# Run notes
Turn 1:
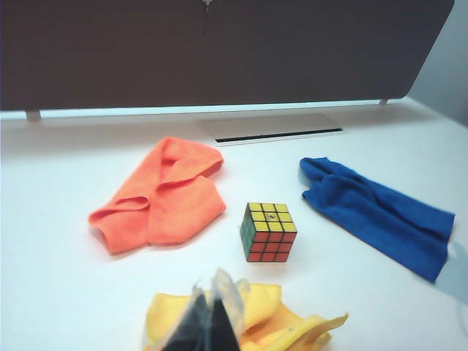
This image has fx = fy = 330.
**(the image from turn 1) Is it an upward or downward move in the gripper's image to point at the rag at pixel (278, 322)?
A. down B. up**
A.

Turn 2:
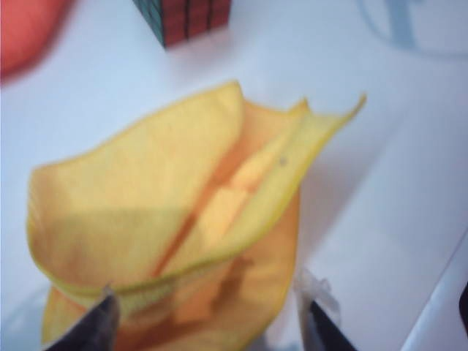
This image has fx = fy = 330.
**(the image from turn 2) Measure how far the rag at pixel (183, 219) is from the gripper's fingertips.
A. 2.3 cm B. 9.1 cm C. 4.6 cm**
B.

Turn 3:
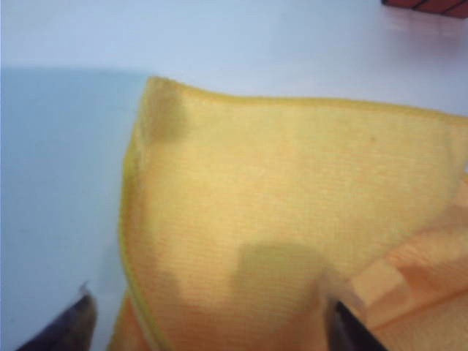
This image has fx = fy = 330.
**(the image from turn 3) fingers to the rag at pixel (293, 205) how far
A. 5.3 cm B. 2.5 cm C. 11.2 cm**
A.

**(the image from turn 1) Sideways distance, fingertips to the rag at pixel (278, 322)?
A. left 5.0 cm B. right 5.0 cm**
B.

